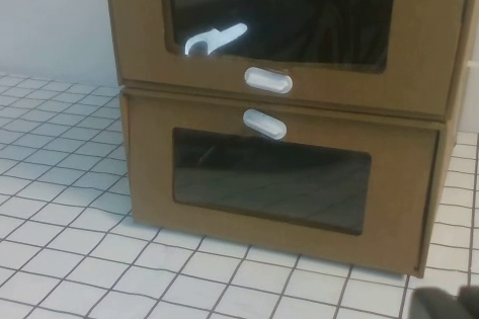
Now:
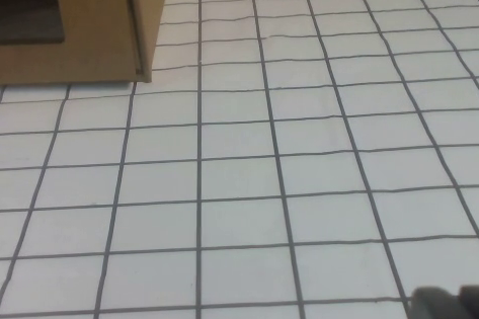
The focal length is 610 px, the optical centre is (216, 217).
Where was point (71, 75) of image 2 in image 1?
[357, 259]
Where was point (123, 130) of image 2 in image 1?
out of view
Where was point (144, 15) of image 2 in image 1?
[432, 227]
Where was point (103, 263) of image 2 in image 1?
out of view
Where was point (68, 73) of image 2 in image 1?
[354, 257]
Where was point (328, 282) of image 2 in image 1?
out of view
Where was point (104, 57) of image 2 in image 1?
[389, 252]
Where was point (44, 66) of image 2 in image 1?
[336, 247]
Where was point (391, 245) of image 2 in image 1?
out of view
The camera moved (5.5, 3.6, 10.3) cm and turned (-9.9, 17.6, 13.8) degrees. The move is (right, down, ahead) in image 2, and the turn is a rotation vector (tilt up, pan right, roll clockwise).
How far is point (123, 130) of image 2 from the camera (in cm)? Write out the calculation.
Same point in image 1: out of view, so can't triangulate
Depth: about 40.6 cm
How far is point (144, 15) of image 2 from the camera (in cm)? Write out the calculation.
Same point in image 1: (432, 227)
Lens distortion: small
With the camera's turn undone = (432, 227) rotated by (9.9, -17.6, -13.8) degrees = (223, 95)
Parallax in y = 95 - 15 = 80 px
Pixels from centre = 95 - 217 = -122 px
Depth = (focal length * move down - pixels from centre * move ahead) / parallax = (610 * 3.6 - (-122) * 10.3) / 80 = (2196 - (-1256.6)) / 80 = 3452.6 / 80 = 43.2 cm
